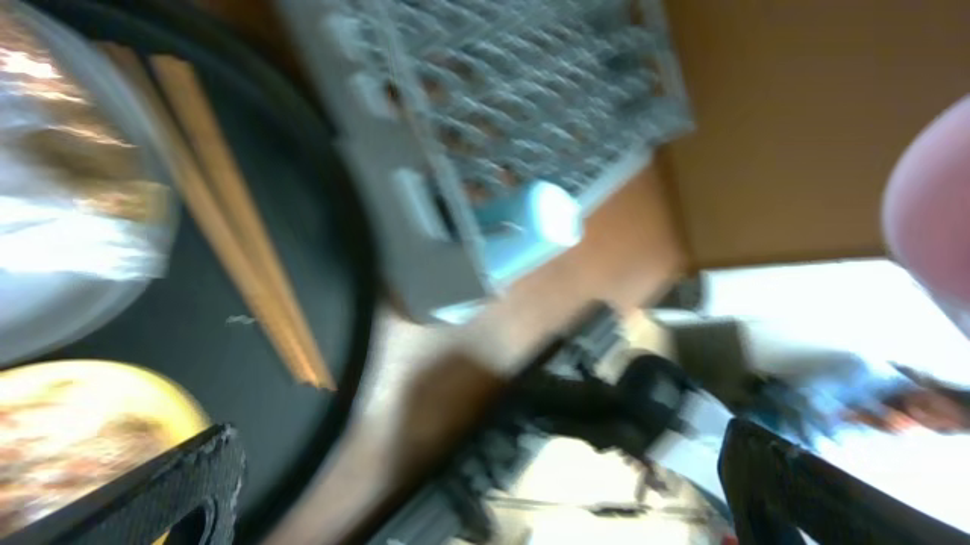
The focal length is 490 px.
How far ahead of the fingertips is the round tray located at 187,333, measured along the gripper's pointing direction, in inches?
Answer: The fingertips would draw level with the round tray located at 187,333 after a forward move of 7.2 inches.
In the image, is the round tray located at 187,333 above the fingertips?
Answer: Yes.
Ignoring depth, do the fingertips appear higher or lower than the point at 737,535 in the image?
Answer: The fingertips are higher in the image.
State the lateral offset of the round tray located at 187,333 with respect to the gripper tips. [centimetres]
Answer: Lining my fingers up with the round tray located at 187,333 takes a sideways move of 18.4 centimetres left.
